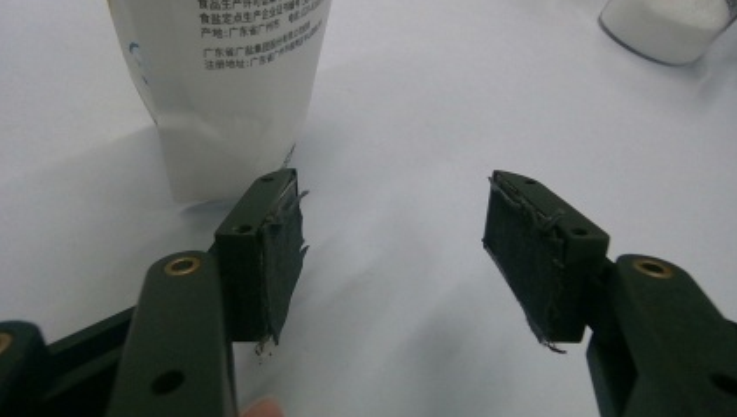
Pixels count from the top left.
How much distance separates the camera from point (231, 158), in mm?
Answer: 112 mm.
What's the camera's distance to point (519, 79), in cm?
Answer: 22.2 cm.
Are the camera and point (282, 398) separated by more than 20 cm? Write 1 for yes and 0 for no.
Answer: 0
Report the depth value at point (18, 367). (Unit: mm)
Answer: 52 mm.
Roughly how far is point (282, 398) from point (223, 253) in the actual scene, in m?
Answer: 0.048 m.
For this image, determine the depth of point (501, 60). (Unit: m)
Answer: 0.231 m.
